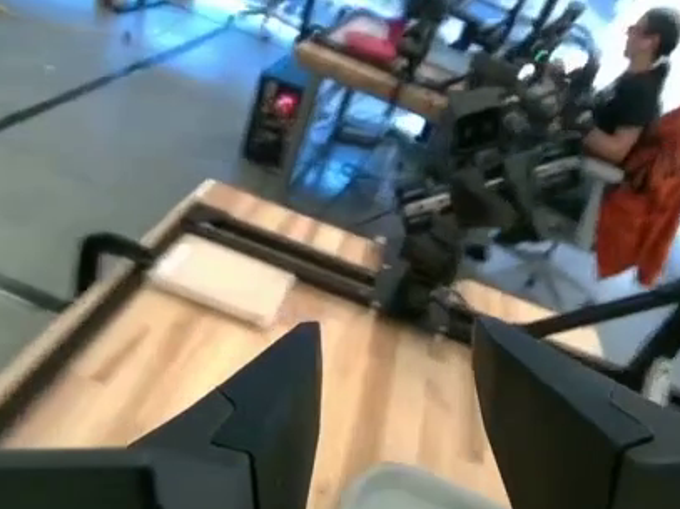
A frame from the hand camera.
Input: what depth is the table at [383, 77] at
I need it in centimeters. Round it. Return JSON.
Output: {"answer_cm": 203}
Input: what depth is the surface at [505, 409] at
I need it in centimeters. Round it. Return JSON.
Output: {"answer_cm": 9}
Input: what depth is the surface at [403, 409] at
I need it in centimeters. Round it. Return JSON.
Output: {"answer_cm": 70}
